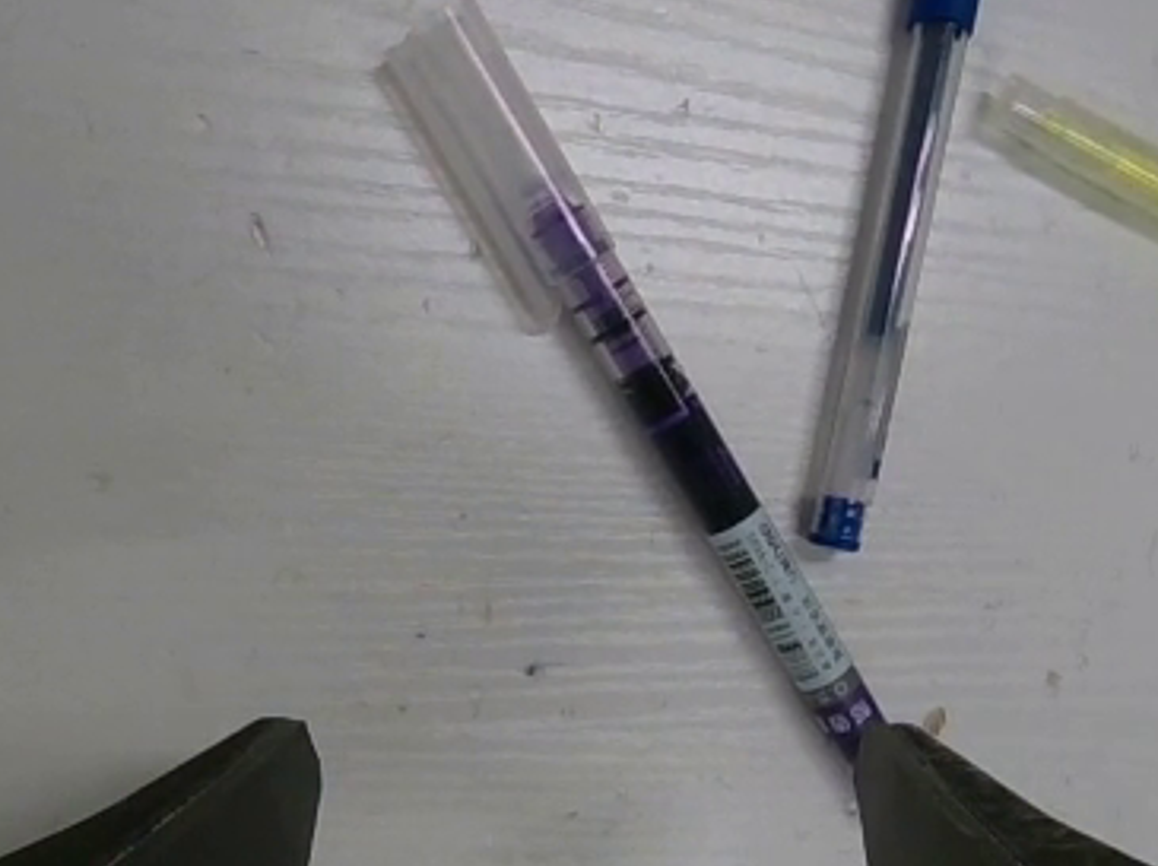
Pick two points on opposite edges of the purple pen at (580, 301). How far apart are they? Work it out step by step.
True span ~ 12.5 cm
Edges: (422, 26), (841, 751)
Span in the image = sqrt((841 - 422)**2 + (751 - 26)**2) = 837 px
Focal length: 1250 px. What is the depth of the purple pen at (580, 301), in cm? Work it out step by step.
Distance = focal length * true span / span in the image = 1250 * 12.5 / 837 = 18.7 cm
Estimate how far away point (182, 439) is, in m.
0.169
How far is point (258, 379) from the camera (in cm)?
17.1
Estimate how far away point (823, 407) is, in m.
0.198
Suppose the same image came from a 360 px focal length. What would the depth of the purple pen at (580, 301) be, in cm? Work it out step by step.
Distance = focal length * true span / span in the image = 360 * 12.5 / 837 = 5.4 cm
